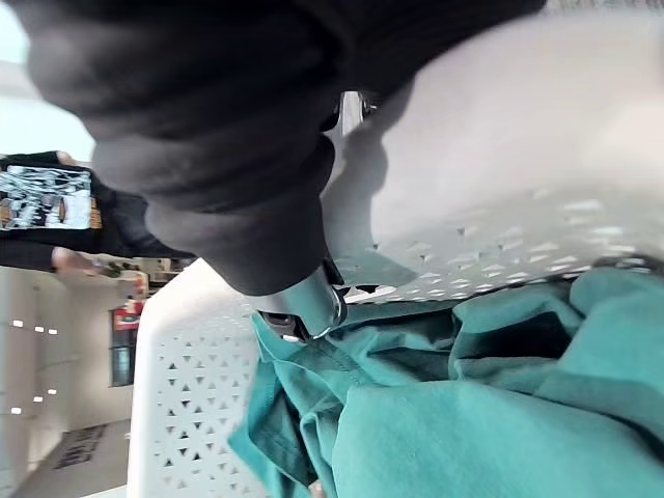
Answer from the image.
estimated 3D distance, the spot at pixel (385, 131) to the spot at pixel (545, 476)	86 mm
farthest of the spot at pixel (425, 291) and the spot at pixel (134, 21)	The spot at pixel (425, 291)
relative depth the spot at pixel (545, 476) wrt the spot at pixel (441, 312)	-77 mm
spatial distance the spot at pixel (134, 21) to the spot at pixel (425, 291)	116 mm
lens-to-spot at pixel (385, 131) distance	66 mm
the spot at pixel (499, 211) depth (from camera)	68 mm
